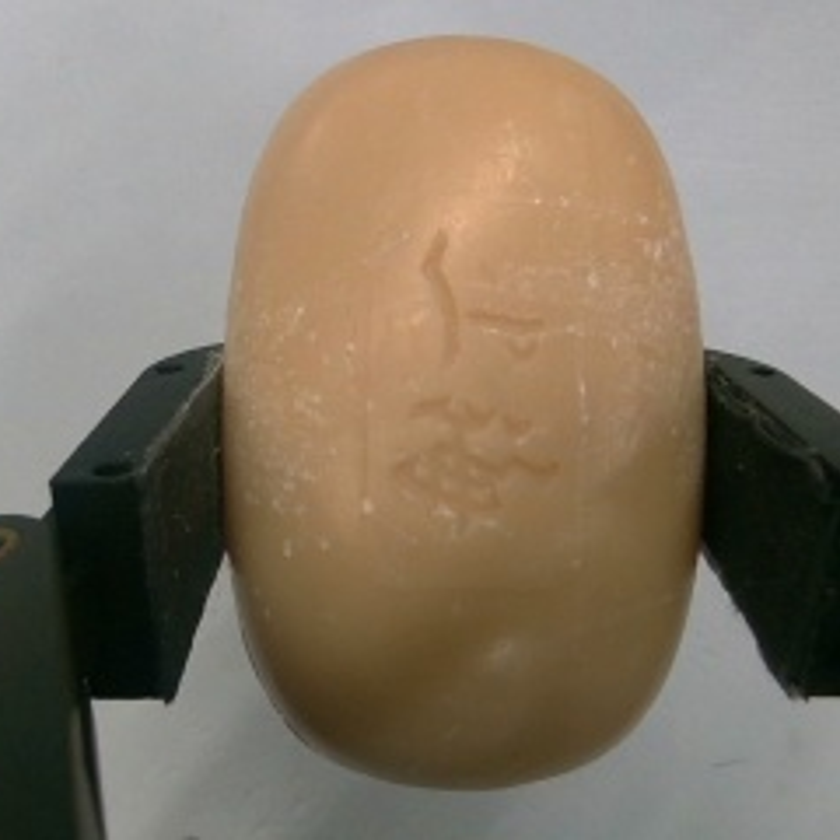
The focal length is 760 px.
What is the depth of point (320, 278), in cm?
8.6
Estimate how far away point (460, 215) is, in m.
0.084
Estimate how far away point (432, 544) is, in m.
0.081
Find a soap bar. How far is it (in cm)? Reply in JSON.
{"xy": [463, 348], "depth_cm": 8.1}
